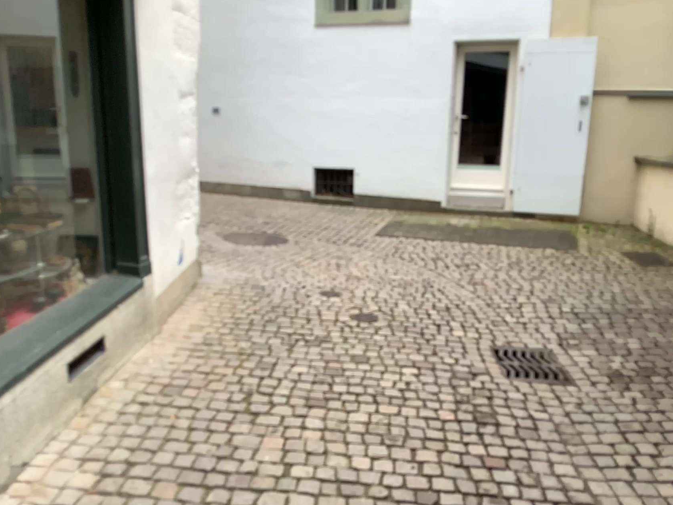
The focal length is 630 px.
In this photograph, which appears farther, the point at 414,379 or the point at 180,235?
the point at 180,235

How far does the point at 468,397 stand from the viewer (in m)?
3.33

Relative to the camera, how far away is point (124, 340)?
3.48m

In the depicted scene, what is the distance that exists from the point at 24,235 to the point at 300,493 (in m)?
2.13

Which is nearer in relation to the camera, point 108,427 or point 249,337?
point 108,427

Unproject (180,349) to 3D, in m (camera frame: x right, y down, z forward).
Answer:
(-0.92, 0.58, 3.73)

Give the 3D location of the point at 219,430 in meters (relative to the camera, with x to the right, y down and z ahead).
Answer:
(-0.53, 0.80, 2.84)

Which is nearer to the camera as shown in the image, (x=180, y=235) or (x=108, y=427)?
(x=108, y=427)

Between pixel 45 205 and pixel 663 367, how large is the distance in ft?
12.2

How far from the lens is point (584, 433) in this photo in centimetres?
299

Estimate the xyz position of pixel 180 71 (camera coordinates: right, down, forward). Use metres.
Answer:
(-1.13, -1.32, 4.61)

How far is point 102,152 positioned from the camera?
355 centimetres

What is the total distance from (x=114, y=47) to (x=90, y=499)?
2.36m

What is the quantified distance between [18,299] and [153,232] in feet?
3.74

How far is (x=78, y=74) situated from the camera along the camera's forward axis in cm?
345

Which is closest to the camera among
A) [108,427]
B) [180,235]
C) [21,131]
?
[108,427]

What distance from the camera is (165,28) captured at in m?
4.18

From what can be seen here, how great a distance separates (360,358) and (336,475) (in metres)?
1.26

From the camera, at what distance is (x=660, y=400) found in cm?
336

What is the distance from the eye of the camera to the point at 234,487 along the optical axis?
2.42m

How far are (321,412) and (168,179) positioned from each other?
2.15 m

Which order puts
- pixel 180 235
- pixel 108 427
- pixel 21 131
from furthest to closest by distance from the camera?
1. pixel 180 235
2. pixel 21 131
3. pixel 108 427

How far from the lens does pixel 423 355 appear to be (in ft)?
12.7
